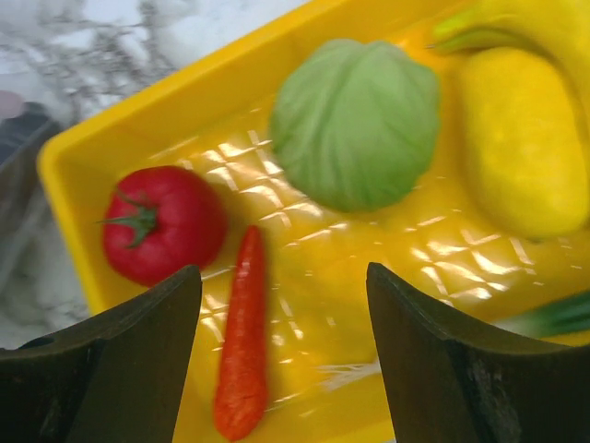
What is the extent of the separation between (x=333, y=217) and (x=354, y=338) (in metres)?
0.087

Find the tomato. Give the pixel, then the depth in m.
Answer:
[161, 224], 0.216 m

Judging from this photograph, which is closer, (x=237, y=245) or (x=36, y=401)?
(x=36, y=401)

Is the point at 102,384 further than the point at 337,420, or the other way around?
the point at 337,420

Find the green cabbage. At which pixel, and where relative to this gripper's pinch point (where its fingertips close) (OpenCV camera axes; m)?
(355,120), offset (0.035, -0.070, 0.030)

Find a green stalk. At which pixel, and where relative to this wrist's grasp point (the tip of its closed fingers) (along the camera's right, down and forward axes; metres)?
[553,316], offset (0.147, 0.031, 0.047)

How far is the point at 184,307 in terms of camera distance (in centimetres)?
12.3

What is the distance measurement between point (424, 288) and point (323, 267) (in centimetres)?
7.2

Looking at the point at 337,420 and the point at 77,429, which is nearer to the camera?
the point at 77,429

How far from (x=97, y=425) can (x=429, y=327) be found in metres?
0.072

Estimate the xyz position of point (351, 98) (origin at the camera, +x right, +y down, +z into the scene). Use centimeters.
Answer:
(2.7, -6.2, 17.9)

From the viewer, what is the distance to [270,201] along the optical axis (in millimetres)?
271

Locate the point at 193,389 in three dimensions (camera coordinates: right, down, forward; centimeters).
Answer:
(-7.9, 12.5, 27.1)

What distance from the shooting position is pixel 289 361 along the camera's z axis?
0.265m

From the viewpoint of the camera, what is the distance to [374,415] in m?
0.199

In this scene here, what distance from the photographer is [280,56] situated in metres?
0.229

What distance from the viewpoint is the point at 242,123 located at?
0.276 meters

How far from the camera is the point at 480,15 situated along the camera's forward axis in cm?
20.9

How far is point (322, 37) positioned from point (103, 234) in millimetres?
185

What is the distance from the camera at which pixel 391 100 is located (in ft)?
0.581
